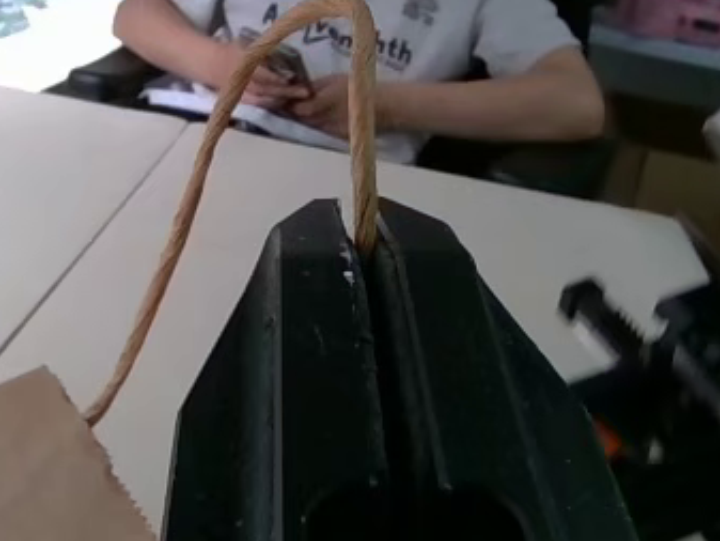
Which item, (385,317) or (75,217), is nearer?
(385,317)

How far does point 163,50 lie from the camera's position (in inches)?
43.45

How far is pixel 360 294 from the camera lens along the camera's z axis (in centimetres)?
7.5

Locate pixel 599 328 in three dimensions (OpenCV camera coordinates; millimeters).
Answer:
(63, 15, 237)

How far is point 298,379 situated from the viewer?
65mm

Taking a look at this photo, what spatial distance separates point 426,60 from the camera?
106.7cm

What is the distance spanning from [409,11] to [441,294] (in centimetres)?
103.5

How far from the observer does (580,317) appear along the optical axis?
24.7 cm

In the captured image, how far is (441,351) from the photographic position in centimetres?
6.9

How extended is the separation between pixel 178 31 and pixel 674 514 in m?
1.018

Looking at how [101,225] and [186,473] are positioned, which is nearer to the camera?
[186,473]

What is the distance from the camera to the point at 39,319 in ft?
1.412

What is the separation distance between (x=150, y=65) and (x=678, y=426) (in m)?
1.069

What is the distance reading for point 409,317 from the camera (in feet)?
0.236

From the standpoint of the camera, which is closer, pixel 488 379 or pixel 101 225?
pixel 488 379

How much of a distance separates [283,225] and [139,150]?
1.911 ft

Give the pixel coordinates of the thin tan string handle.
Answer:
(195, 174)

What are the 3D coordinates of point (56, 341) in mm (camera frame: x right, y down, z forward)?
(-153, 36, 418)
